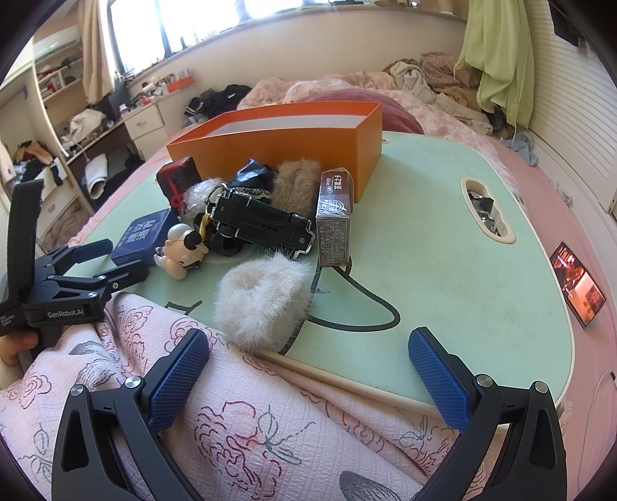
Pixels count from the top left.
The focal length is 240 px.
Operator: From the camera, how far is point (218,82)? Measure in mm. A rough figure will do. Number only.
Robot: 1106
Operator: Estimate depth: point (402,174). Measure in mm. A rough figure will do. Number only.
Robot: 220
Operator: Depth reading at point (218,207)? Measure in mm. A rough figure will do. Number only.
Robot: 137
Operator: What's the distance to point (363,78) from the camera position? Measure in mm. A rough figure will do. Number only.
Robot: 811
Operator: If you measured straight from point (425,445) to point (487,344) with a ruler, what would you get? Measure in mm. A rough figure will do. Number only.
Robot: 65
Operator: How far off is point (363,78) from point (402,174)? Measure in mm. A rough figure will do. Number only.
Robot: 961
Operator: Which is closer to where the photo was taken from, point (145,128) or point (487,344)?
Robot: point (487,344)
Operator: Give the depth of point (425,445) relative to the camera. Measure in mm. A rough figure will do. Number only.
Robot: 67
